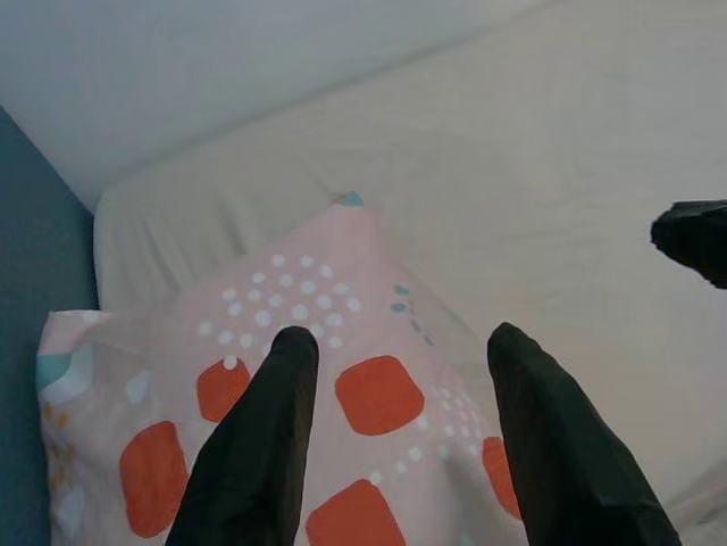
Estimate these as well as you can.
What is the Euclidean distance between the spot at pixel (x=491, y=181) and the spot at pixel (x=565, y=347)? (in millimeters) about 274 mm
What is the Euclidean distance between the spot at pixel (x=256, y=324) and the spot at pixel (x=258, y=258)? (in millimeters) about 76 mm
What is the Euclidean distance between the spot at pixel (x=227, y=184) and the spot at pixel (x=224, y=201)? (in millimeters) about 46 mm
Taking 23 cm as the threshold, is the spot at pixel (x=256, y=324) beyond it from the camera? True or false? true
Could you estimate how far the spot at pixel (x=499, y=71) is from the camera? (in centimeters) about 85.1 cm
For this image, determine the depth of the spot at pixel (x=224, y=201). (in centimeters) about 74.1 cm
